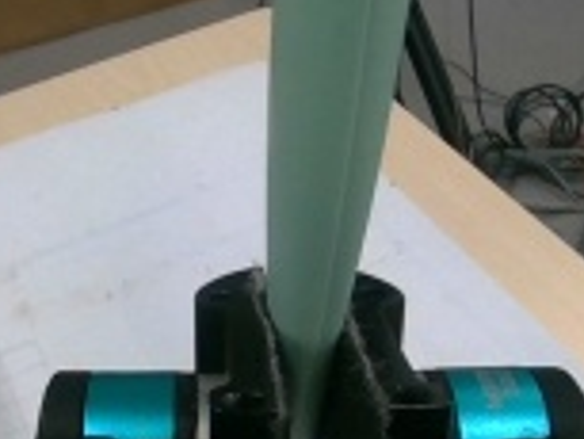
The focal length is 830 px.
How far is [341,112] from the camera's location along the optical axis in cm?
7.8

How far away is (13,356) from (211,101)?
279mm

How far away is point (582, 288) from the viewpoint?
0.53 meters

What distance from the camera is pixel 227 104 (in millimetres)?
667

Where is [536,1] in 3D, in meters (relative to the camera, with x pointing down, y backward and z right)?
(-0.504, -2.078, 0.565)

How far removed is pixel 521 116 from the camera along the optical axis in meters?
1.67

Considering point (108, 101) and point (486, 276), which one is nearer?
point (486, 276)

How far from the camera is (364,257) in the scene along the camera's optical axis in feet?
1.76

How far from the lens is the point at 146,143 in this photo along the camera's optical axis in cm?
63.4

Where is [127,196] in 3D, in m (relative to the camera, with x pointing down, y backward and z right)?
(-0.016, -0.587, -0.118)

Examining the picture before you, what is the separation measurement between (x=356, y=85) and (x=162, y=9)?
83.76 inches

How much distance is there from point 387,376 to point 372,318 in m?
0.01

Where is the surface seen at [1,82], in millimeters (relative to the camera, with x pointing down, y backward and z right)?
(-315, -1888, -668)

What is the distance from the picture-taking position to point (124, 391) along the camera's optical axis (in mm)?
84

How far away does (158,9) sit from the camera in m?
2.11

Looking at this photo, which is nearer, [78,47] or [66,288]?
[66,288]

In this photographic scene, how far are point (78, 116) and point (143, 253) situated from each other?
0.644 feet

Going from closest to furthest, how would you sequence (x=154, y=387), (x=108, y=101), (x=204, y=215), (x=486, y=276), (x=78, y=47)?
(x=154, y=387) → (x=486, y=276) → (x=204, y=215) → (x=108, y=101) → (x=78, y=47)

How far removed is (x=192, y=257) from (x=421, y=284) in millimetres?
146

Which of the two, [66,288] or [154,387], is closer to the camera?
[154,387]

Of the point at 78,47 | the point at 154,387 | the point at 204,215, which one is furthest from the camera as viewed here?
the point at 78,47

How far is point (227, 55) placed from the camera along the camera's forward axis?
2.437 ft

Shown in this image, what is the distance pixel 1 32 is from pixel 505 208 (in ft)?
5.45
